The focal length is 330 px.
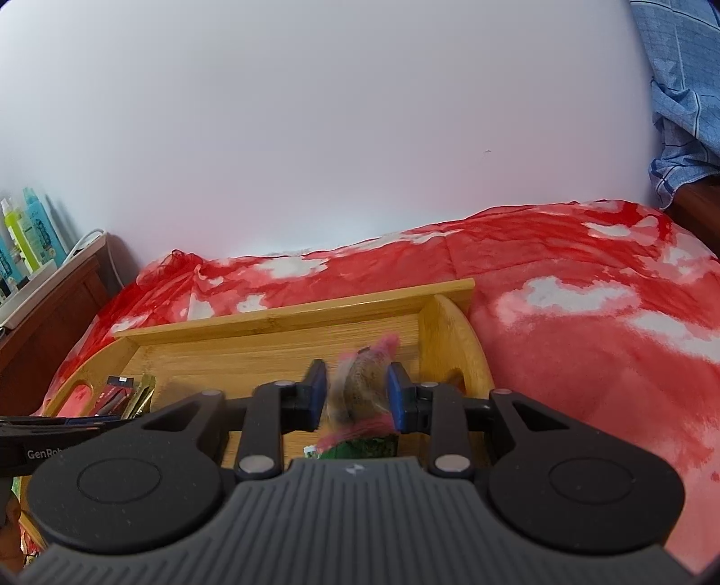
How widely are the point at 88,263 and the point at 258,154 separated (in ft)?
1.298

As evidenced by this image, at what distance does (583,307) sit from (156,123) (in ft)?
1.968

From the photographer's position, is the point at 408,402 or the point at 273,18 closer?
the point at 408,402

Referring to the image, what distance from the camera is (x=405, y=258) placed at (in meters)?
0.356

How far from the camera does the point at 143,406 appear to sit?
0.691 feet

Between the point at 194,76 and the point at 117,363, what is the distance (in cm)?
39.5

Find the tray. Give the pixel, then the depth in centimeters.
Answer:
(279, 315), 25.8 centimeters

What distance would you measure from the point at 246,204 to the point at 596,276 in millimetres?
464

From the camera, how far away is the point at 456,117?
364mm

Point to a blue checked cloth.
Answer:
(684,90)

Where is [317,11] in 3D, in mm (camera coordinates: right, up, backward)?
(-51, 341, -306)

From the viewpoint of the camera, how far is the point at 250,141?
1.385 ft

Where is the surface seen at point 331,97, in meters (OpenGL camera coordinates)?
(-0.034, 0.241, -0.375)

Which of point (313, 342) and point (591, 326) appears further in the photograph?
point (313, 342)

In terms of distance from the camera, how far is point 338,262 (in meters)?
0.388

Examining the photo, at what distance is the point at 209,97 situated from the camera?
387 millimetres

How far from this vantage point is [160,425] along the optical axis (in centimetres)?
7.0

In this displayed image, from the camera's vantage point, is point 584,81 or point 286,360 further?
point 584,81

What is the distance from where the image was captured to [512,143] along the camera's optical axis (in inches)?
14.45

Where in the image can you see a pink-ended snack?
(365, 383)
